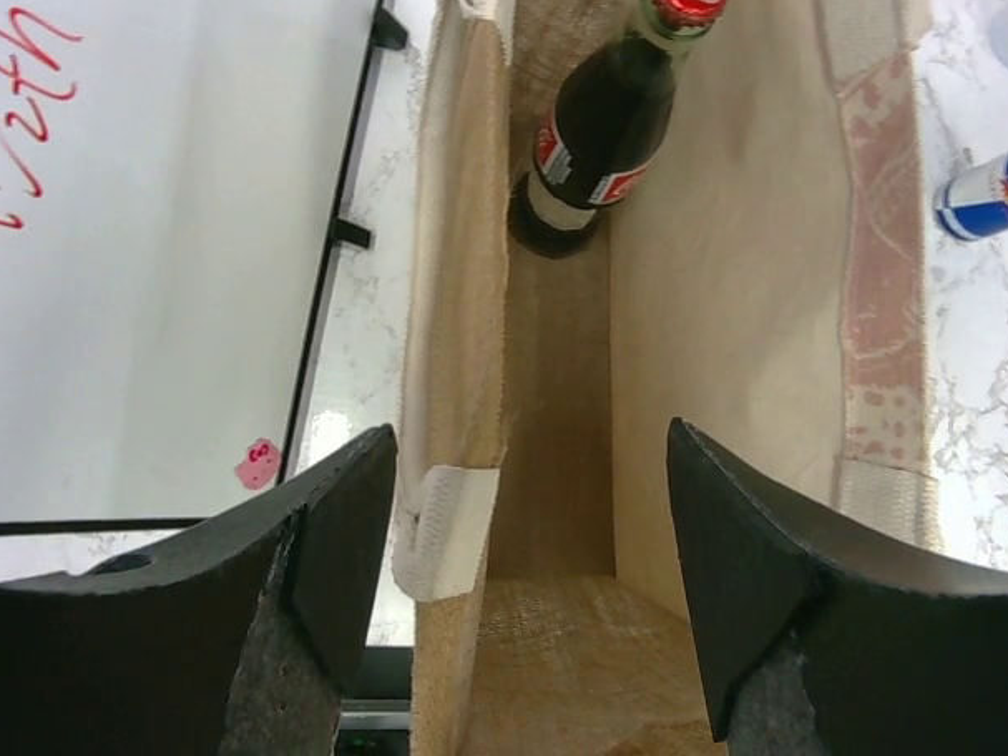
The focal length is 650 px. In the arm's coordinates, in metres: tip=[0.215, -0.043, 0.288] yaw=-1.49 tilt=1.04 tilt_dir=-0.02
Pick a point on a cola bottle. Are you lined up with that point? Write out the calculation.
Cola bottle: at (601, 132)
Where the gripper would land if it went straight down: (507, 445)
Gap right in the image ≈ 0.051 m
Gap up in the image ≈ 0.138 m
Image right, in the arm's axes = (cos(yaw), sin(yaw)) = (cos(-1.49), sin(-1.49)) = (0.081, -0.997)
Image up, in the arm's axes = (-sin(yaw), cos(yaw)) = (0.997, 0.081)
Move = gap right × image right + gap up × image up = 0.051 × (0.081, -0.997) + 0.138 × (0.997, 0.081) = (0.142, -0.040) m
Goal = tip + move = (0.215, -0.043) + (0.142, -0.040) = (0.357, -0.083) m
Length of the move = √(0.142² + (-0.040)²) = 0.148 m
Lined up (within 0.02 m)? 0.148 ≥ 0.02, so no
